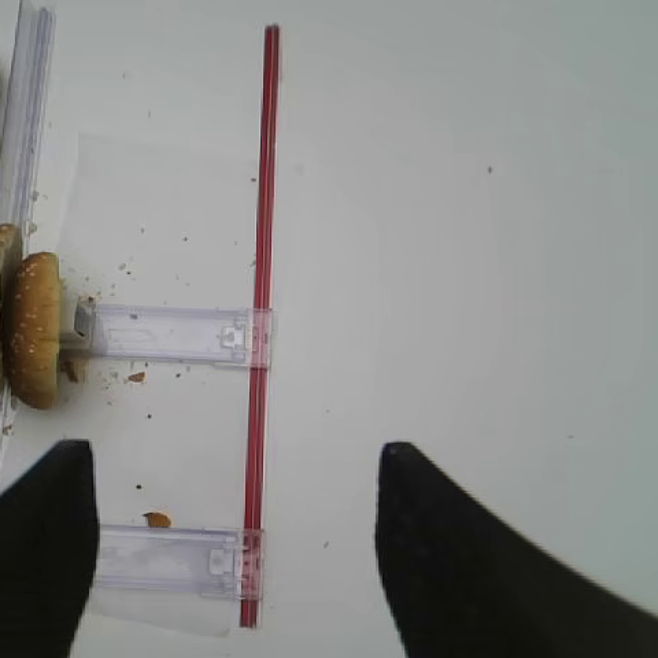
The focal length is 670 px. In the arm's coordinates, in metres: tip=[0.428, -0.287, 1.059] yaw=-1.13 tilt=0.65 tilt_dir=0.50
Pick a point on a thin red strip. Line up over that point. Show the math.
Thin red strip: pixel (272, 33)
Going straight down, the gripper lands at: (253, 493)
Offset right in the picture ≈ 0.014 m
Offset up in the picture ≈ 0.322 m
Picture right, in the arm's axes = (cos(yaw), sin(yaw)) = (cos(-1.13), sin(-1.13)) = (0.427, -0.904)
Picture up, in the arm's axes = (-sin(yaw), cos(yaw)) = (0.904, 0.427)
Move = offset right × picture right + offset up × picture up = 0.014 × (0.427, -0.904) + 0.322 × (0.904, 0.427) = (0.297, 0.125) m
Target = tip + move = (0.428, -0.287) + (0.297, 0.125) = (0.725, -0.162) m
Length of the move = √(0.297² + 0.125²) = 0.322 m
Lined up to begin with (within 0.02 m)? 0.322 ≥ 0.02, so no
